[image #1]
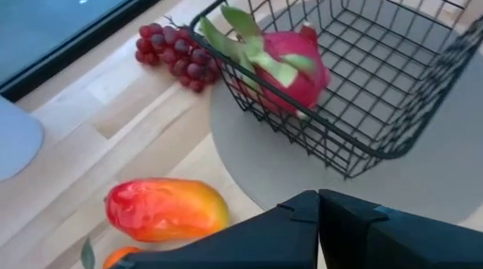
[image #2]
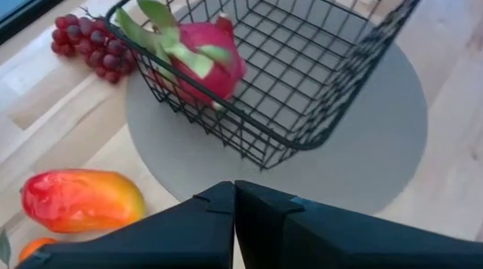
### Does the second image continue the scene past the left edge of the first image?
no

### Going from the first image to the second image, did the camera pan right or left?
right

